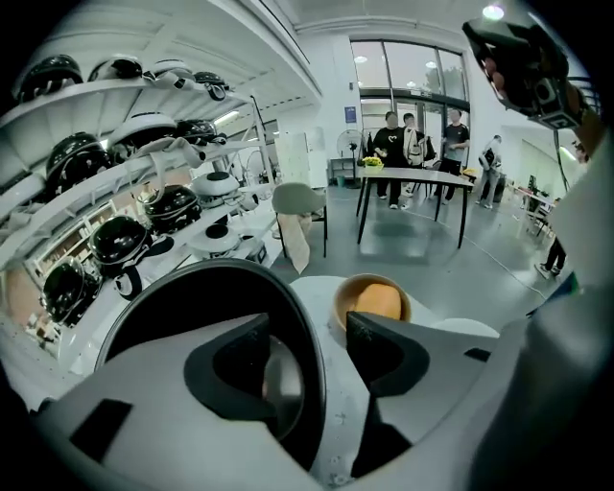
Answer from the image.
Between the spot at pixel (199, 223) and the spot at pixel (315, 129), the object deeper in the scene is the spot at pixel (315, 129).
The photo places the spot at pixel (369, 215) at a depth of 87 inches.
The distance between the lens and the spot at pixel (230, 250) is 43 inches.
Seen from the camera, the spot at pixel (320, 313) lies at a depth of 10 inches.
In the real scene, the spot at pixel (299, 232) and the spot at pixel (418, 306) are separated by 47 inches, point to point.
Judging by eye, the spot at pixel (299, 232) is 53 inches from the camera.
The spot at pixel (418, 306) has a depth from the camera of 9 inches.
